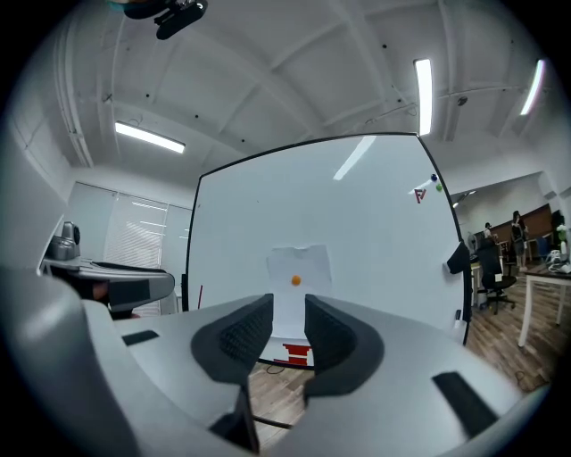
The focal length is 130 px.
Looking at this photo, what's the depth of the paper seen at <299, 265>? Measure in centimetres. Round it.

I'd estimate 45 centimetres.

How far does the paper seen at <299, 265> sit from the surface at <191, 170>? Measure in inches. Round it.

Around 149 inches.

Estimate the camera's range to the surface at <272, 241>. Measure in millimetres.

Looks like 498 millimetres.

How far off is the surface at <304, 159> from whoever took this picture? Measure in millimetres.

The depth is 552 millimetres.

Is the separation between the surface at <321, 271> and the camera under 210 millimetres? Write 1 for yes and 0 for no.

0

